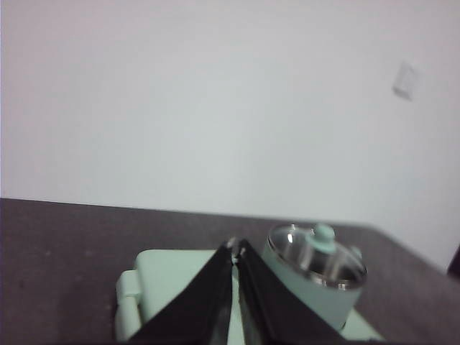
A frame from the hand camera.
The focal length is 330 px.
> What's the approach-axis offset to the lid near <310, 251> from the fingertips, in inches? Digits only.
12.7
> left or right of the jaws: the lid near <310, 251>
right
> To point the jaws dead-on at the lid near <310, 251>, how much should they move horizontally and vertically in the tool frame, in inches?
right by 4.5, then down by 8.6
